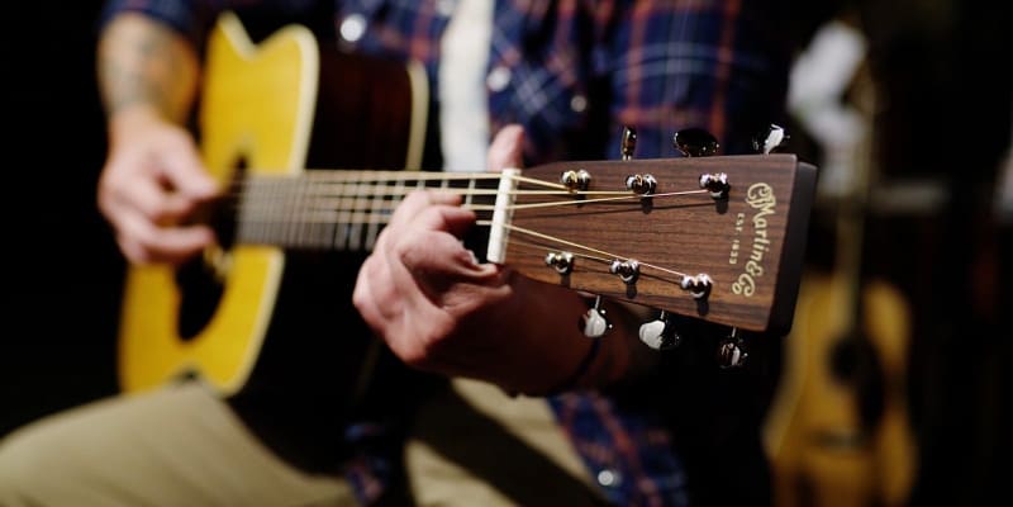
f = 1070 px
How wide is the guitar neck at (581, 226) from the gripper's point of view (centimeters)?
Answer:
5.8
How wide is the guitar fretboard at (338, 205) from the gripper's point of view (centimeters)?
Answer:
4.9
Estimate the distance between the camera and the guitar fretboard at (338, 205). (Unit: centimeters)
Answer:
67.2
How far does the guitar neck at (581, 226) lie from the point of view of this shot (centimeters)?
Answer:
52.0
